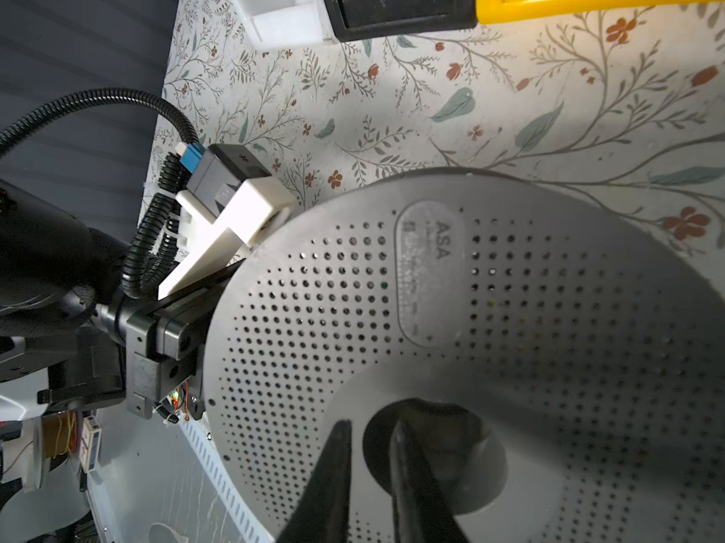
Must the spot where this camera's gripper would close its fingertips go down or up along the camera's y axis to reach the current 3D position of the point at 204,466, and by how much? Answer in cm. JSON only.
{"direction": "down", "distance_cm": 19.9}

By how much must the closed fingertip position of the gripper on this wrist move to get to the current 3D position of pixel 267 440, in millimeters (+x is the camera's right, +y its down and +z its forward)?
(-38, 13, 25)

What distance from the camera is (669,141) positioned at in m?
0.151

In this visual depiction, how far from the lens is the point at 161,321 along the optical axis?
162 millimetres

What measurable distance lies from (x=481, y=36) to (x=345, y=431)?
248mm

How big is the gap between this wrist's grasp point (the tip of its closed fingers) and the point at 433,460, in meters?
0.029

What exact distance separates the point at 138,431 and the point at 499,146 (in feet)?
2.306

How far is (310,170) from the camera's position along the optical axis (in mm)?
311

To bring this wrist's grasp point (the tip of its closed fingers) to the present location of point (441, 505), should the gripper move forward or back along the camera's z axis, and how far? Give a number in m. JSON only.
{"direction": "back", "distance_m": 0.033}

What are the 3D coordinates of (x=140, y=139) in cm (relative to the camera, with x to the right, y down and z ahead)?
(-41.8, -23.5, 58.4)

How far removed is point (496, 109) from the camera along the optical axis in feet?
0.664

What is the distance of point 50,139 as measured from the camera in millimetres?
504

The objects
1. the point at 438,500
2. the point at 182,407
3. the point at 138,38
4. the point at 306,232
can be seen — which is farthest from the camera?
the point at 138,38

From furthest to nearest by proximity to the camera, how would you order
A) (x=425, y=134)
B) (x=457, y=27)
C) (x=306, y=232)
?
(x=425, y=134) > (x=457, y=27) > (x=306, y=232)

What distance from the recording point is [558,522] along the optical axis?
0.092 meters

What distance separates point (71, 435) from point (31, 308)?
0.866 meters

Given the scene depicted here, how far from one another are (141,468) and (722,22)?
32.43 inches

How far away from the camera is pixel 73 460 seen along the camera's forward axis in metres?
0.758

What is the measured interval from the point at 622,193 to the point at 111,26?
72.1cm

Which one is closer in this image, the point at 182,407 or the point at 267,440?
the point at 267,440

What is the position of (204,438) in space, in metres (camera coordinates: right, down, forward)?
(-0.212, 0.211, 0.424)

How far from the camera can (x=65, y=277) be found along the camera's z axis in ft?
0.578

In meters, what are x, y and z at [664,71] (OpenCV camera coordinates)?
(0.158, -0.098, 0.152)

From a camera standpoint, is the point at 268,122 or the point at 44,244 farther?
the point at 268,122

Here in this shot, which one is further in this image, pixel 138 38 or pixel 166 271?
pixel 138 38

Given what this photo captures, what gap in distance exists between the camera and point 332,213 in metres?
0.089

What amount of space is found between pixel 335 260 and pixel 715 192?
189 millimetres
